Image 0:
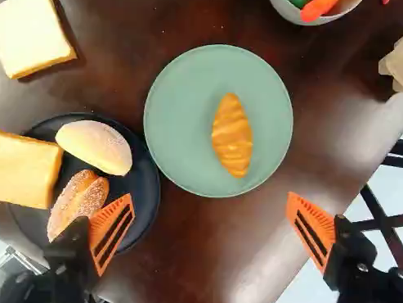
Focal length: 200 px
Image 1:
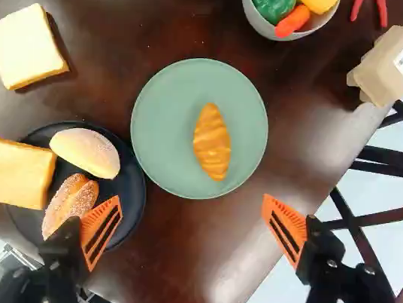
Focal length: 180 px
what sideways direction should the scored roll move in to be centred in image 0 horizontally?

Right.

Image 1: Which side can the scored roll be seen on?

Left.

